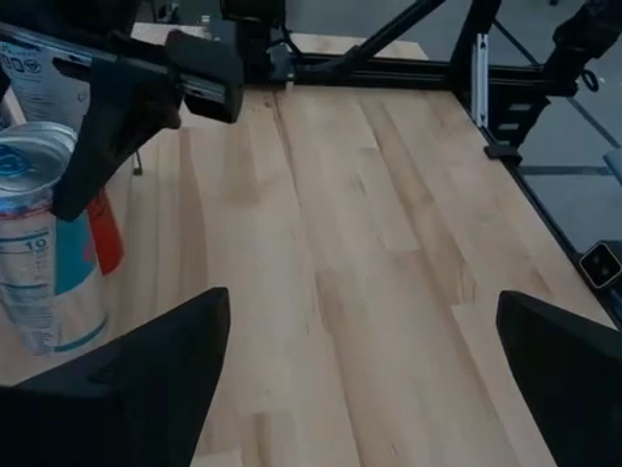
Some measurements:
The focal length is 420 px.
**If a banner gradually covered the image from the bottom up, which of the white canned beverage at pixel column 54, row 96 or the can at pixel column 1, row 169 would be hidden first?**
the can

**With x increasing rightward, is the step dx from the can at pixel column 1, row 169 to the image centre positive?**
yes

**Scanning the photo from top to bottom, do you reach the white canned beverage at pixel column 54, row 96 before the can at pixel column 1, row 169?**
yes

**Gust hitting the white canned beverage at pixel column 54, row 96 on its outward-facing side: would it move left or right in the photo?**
right

